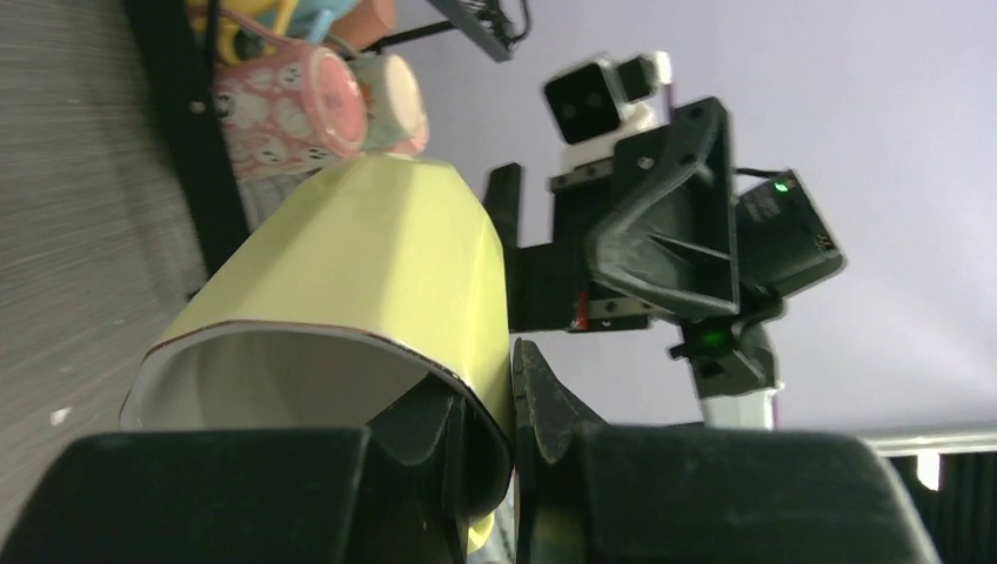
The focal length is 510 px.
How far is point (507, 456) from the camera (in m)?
0.107
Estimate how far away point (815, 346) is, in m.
0.769
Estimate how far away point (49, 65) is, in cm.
32.3
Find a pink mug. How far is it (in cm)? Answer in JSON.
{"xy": [288, 100], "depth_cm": 35.5}
